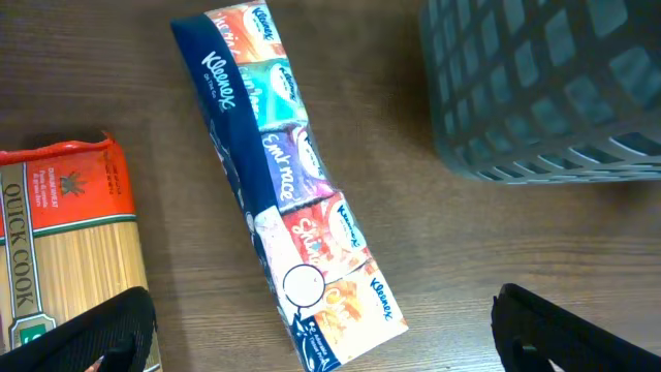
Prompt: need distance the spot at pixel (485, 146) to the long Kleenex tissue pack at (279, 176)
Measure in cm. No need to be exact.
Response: 15 cm

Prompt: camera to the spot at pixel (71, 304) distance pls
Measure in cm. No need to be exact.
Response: 21 cm

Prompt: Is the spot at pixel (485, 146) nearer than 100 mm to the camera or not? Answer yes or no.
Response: no

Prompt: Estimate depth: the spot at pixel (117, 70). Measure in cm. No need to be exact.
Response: 28 cm

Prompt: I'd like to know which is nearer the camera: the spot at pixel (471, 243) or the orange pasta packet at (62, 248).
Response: the orange pasta packet at (62, 248)

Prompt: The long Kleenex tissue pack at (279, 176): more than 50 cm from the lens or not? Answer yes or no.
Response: no

